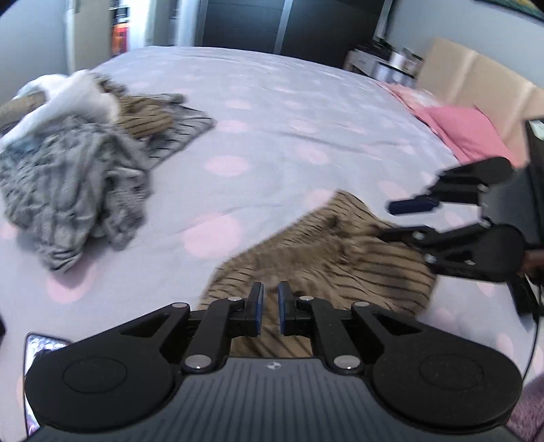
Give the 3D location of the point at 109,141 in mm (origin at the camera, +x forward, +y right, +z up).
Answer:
(239, -193, 100)

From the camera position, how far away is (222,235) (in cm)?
31.6

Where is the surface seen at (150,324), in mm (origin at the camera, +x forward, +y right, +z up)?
(79, -44, -35)

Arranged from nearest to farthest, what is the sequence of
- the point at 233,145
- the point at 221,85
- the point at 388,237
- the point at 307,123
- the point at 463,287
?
the point at 388,237, the point at 463,287, the point at 233,145, the point at 307,123, the point at 221,85

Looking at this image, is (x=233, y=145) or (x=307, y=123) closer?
(x=233, y=145)

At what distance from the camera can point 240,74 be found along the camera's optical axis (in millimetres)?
821

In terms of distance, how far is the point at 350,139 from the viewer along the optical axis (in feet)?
1.981

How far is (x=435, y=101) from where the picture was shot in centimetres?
113.0

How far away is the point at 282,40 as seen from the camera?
1899 millimetres

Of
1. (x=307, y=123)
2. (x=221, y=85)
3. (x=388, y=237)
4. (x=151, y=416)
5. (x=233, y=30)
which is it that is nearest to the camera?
(x=151, y=416)

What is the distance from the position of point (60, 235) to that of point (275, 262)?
240mm

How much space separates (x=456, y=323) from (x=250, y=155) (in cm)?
45.3

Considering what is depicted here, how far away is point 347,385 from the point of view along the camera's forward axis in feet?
0.163

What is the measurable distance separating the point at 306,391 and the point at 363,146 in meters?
0.633

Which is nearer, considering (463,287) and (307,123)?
(463,287)

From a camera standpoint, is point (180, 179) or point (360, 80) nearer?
point (180, 179)

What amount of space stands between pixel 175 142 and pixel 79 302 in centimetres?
30.9

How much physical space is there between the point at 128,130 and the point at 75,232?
7.35 inches

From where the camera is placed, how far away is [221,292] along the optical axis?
0.241m

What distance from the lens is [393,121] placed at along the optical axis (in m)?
0.820

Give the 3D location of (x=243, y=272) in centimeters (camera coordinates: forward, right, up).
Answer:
(26.1, -3.2, -4.7)

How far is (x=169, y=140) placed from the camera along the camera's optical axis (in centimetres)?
40.7

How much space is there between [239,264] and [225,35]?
244.5 centimetres
